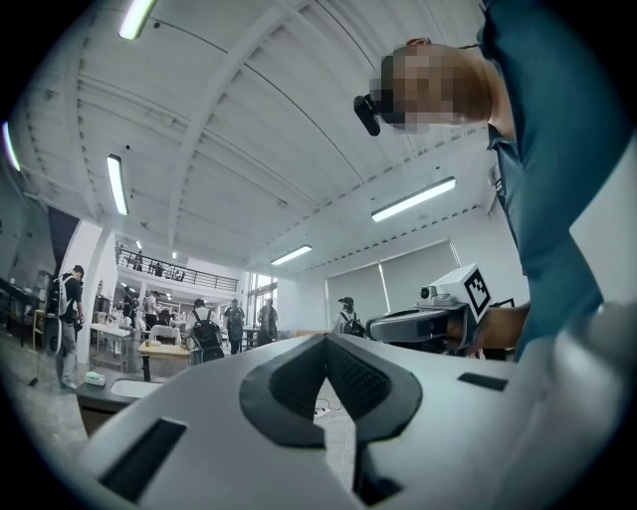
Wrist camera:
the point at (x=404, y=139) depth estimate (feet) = 4.1
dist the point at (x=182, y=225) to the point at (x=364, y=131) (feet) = 10.6
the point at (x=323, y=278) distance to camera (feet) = 14.4
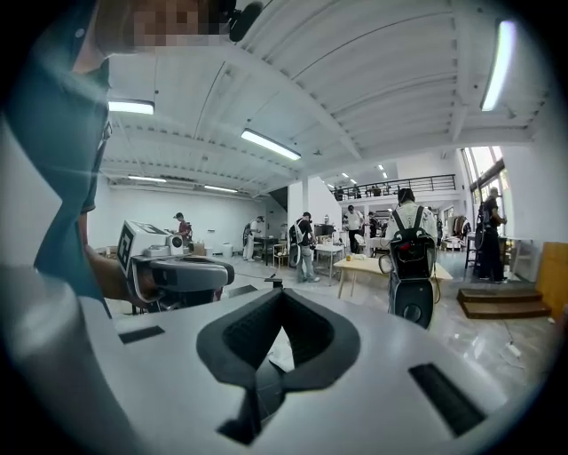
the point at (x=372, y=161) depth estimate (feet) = 7.6
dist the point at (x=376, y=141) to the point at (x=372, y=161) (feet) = 1.4
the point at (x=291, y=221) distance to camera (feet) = 14.2
